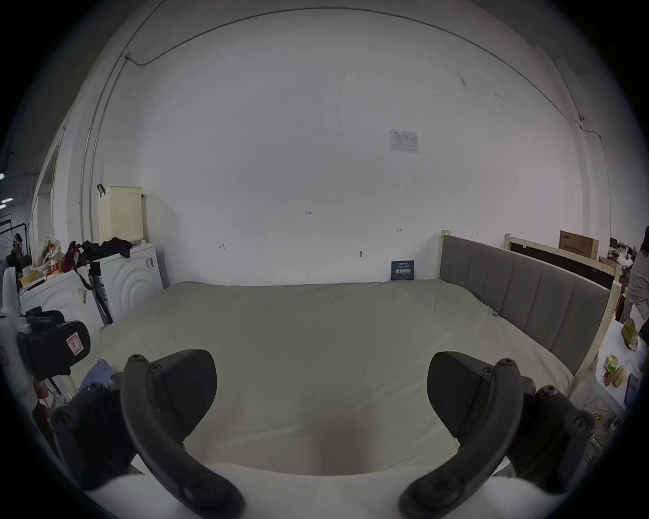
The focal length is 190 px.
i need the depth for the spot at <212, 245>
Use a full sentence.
The depth of the spot at <212, 245> is 123 centimeters.
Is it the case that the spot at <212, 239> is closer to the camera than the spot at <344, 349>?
nope
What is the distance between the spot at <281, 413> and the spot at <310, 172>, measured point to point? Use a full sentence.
A string stretched from the spot at <281, 413> to the spot at <310, 172> would measure 120 centimeters.
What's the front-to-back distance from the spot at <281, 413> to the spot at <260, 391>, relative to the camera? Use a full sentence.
The spot at <260, 391> sits deeper in the scene than the spot at <281, 413>, by 6 centimeters.
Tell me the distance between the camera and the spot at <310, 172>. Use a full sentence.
The spot at <310, 172> lies at roughly 114 centimeters from the camera.
